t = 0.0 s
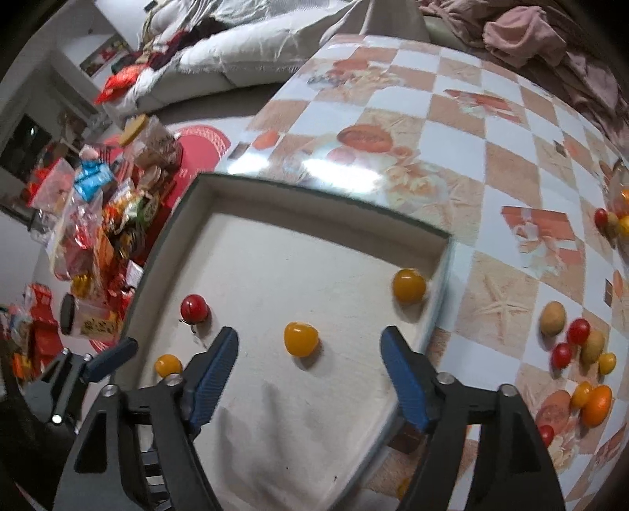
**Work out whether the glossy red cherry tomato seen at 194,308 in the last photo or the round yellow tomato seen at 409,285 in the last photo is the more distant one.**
glossy red cherry tomato

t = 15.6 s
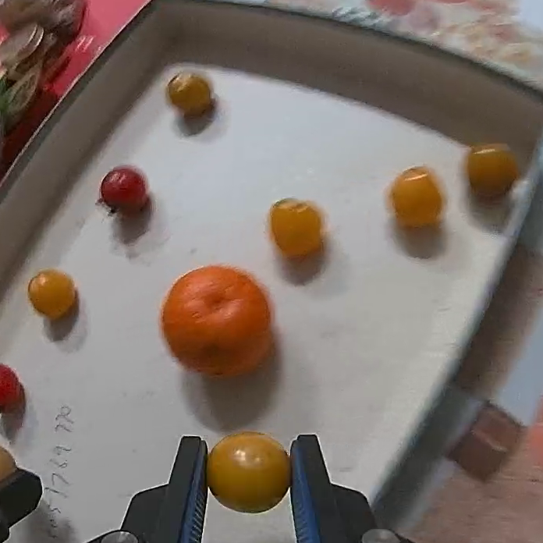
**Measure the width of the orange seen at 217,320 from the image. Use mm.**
38

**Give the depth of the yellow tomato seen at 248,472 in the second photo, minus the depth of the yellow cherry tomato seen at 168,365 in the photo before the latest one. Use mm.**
-45

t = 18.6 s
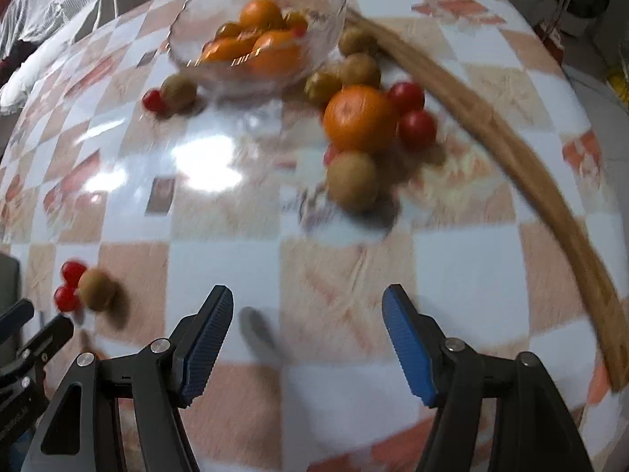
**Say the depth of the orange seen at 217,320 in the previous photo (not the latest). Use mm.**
151

